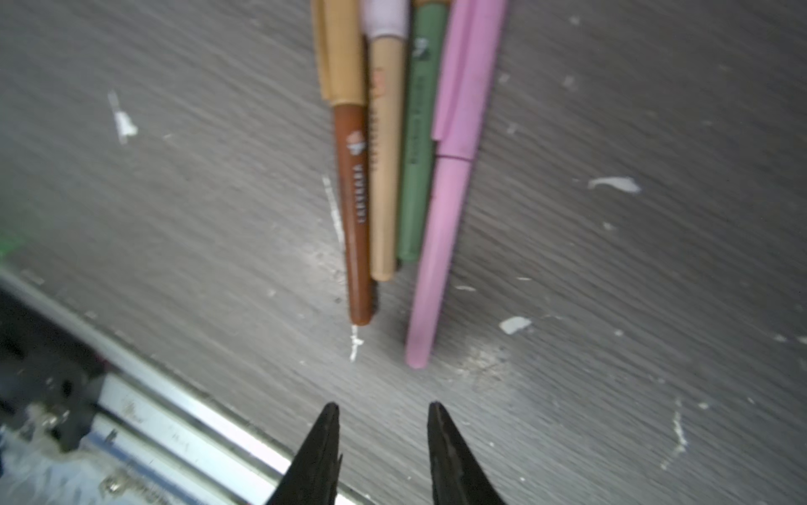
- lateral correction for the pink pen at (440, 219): right
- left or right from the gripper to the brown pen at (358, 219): left
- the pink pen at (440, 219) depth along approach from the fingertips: 33 millimeters
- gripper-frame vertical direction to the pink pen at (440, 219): up
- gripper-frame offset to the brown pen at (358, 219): 13 millimeters left; 51 millimeters up; 38 millimeters forward
